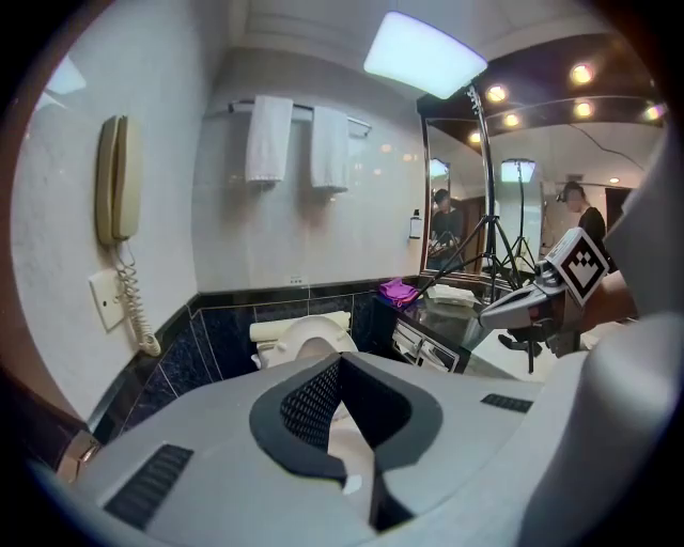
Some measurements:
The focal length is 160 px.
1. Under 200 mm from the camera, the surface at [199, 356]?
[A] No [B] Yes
[A]
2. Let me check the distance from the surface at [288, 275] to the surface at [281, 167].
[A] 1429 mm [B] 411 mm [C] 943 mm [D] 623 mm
[B]
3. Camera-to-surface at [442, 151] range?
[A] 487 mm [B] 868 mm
[B]
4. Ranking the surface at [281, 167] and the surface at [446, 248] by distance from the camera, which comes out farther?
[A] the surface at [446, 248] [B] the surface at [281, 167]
[A]
